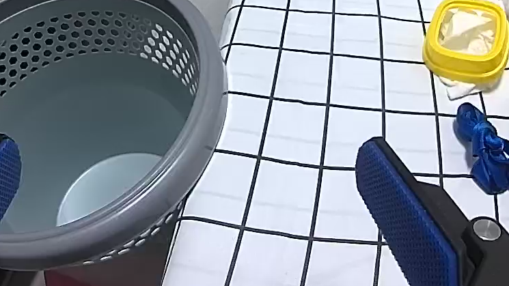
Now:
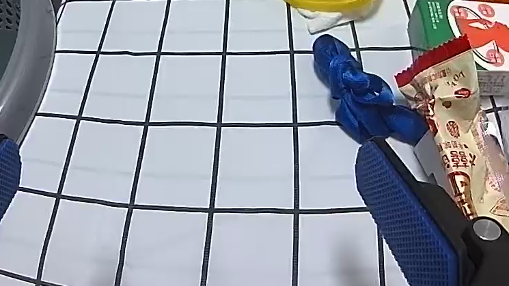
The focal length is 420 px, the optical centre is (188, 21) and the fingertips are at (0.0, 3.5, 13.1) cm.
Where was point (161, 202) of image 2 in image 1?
[337, 235]
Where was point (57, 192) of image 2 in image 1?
[241, 224]
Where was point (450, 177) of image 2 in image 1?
out of view
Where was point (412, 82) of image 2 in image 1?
out of view
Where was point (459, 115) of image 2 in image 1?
out of view
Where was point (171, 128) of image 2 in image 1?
[342, 172]
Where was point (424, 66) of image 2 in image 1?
out of view
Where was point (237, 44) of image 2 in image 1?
[393, 102]
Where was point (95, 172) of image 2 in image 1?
[276, 207]
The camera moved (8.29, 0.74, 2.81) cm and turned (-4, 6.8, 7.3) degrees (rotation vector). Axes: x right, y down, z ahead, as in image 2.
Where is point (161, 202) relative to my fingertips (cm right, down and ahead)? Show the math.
In image 1: (337, 235)
Lens distortion: too large to triangulate
Estimated depth ≈ 18.5 cm
Right of the camera ≈ -1.3 cm
Down from the camera ≈ 8.5 cm
From the fingertips = (right, down, depth) - fingertips = (-1.3, 8.5, 18.5) - (0.0, 3.5, 13.1) = (-1.3, 5.0, 5.4) cm
Is that point where the fingertips would close? no
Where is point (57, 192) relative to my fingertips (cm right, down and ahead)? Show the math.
In image 1: (241, 224)
Lens distortion: too large to triangulate
Estimated depth ≈ 19.4 cm
Right of the camera ≈ -6.7 cm
Down from the camera ≈ 8.7 cm
From the fingertips = (right, down, depth) - fingertips = (-6.7, 8.7, 19.4) - (0.0, 3.5, 13.1) = (-6.7, 5.2, 6.3) cm
Is that point where the fingertips would close? no
